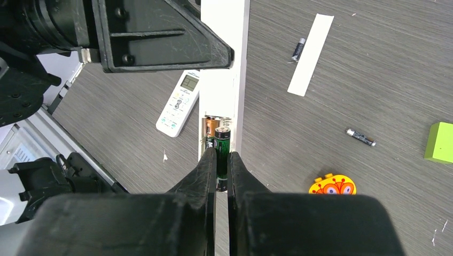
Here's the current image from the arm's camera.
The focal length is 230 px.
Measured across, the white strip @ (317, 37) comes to 3 cm.
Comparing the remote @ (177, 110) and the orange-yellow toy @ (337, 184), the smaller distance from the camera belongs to the orange-yellow toy.
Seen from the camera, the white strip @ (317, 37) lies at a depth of 40 cm.
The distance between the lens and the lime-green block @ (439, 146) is 30 cm.
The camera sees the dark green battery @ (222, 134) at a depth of 15 cm.
